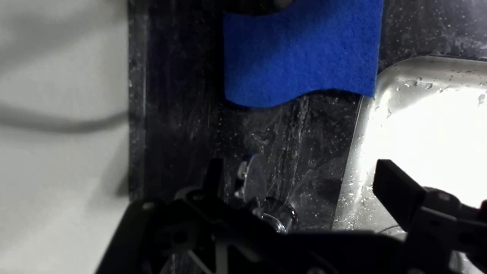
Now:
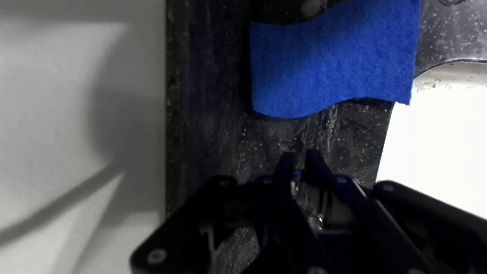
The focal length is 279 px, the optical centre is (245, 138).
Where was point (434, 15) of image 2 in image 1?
[400, 9]
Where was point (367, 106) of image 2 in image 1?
[336, 98]
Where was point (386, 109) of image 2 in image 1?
[355, 102]
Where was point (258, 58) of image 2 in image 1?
[231, 48]
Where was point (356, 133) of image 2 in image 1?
[326, 125]
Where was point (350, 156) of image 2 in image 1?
[320, 147]
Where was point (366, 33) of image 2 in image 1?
[332, 25]
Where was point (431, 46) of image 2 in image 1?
[397, 40]
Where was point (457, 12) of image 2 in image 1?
[422, 6]
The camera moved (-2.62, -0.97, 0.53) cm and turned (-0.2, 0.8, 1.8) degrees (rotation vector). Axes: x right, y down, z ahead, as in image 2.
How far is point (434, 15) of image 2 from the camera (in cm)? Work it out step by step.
Match in image 1: (400, 9)
Lens distortion: small
With the camera's turn undone = (400, 9) rotated by (0.2, -0.8, -1.8) degrees = (391, 4)
Shift in x = 391 - 434 = -43 px
Pixels from centre = 391 - 245 = 146 px
Depth = (focal length * move right - pixels from centre * move ahead) / shift = (279 * (-2.62) - 146 * 0.53) / (-43) = (-730.98 - 77.38) / (-43) = -808.36 / (-43) = 18.8 cm
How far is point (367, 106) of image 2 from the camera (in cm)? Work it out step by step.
Match in image 1: (336, 98)
Lens distortion: small
With the camera's turn undone = (336, 98) rotated by (0.2, -0.8, -1.8) degrees = (330, 94)
Shift in x = 330 - 367 = -37 px
Pixels from centre = 330 - 245 = 85 px
Depth = (focal length * move right - pixels from centre * move ahead) / shift = (279 * (-2.62) - 85 * 0.53) / (-37) = (-730.98 - 45.05) / (-37) = -776.03 / (-37) = 21.0 cm
